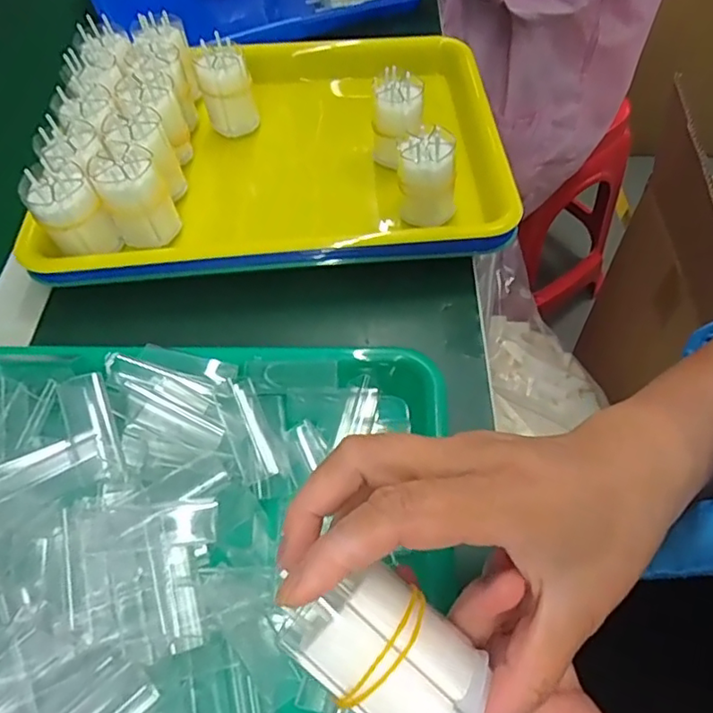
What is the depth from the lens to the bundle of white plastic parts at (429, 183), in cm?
39.4
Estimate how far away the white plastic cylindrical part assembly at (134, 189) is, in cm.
38.6
